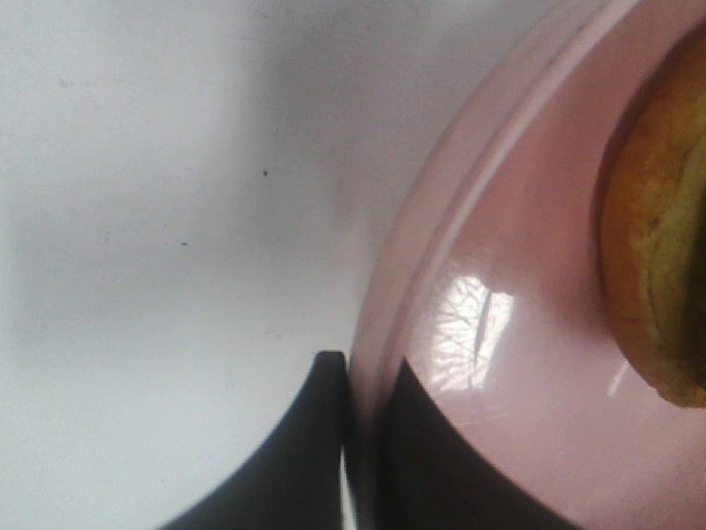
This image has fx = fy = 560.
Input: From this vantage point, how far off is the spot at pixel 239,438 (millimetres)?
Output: 177 millimetres
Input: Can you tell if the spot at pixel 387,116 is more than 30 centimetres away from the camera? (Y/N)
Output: N
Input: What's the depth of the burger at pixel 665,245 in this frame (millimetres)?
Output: 115 millimetres
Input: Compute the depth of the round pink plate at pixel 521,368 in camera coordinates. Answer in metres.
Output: 0.130 metres
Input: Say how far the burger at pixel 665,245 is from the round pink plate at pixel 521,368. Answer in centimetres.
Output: 4.0 centimetres
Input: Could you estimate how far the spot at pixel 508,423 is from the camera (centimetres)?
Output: 13.3 centimetres
